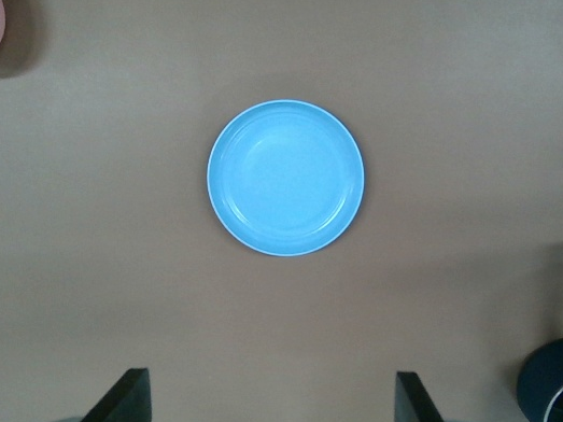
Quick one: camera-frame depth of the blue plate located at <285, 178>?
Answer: Roughly 55 cm
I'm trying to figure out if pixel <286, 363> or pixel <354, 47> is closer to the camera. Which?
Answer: Pixel <354, 47>
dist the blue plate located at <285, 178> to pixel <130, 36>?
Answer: Roughly 26 cm
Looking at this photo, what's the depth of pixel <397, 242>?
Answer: Roughly 57 cm
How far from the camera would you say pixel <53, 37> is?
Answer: Roughly 54 cm
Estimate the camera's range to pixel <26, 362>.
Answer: Roughly 62 cm
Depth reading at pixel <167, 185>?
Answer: Roughly 56 cm
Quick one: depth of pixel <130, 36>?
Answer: Roughly 53 cm
